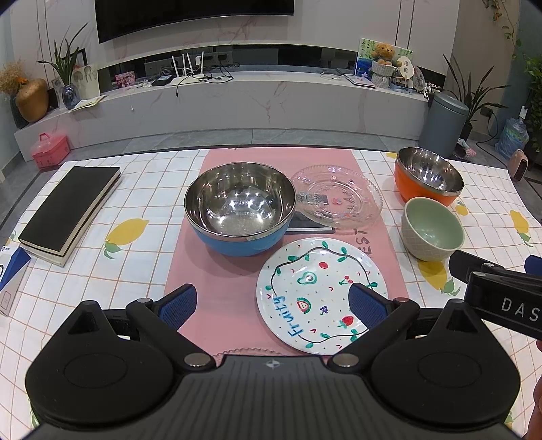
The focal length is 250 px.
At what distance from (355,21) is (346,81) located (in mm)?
451

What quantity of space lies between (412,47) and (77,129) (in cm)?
239.8

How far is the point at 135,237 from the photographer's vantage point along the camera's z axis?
0.33m

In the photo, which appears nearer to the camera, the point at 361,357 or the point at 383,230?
the point at 361,357

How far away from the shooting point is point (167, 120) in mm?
1353

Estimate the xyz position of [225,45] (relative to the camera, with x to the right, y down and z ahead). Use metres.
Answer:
(-0.290, -1.131, 1.272)

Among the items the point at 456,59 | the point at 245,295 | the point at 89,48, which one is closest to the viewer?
the point at 245,295

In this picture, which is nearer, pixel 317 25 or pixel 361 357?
pixel 361 357

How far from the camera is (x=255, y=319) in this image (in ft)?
0.85

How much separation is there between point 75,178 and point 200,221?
0.34 m

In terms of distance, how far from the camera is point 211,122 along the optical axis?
1.40 m

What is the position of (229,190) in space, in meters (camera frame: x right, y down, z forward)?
(-0.056, -0.047, 0.328)

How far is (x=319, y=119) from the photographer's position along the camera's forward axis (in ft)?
4.63

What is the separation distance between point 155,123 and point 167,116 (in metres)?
0.10

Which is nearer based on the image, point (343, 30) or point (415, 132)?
point (343, 30)

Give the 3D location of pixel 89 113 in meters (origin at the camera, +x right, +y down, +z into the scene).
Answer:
(-1.213, -0.747, 1.226)

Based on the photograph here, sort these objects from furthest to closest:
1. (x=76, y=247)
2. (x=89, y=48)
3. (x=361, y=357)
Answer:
1. (x=89, y=48)
2. (x=76, y=247)
3. (x=361, y=357)

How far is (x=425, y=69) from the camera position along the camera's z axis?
1.32 m

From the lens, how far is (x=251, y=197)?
33.0 cm

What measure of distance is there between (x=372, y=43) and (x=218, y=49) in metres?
0.98

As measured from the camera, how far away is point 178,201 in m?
0.38

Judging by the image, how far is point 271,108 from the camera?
1.36 meters

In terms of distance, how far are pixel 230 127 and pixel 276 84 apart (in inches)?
14.90
